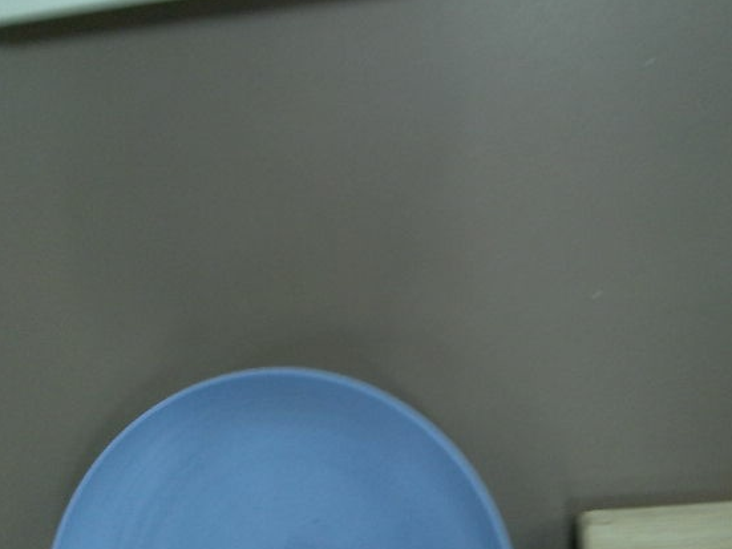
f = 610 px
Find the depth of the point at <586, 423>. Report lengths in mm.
291 mm

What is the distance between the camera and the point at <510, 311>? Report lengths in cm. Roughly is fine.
30 cm

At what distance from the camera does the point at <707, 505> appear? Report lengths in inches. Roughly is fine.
10 in

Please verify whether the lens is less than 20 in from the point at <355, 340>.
yes

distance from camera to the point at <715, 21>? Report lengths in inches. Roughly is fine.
12 in

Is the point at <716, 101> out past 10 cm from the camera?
yes

